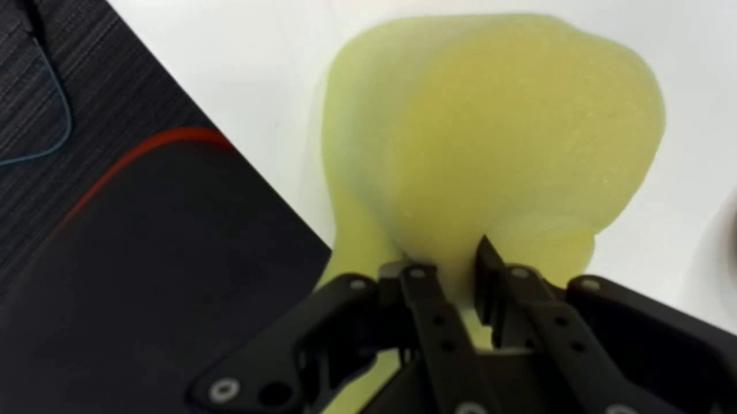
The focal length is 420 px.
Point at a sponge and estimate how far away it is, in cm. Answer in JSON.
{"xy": [518, 126], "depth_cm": 13.1}
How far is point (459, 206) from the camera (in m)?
0.134
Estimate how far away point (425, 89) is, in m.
0.121
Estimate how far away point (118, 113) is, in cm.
83.6
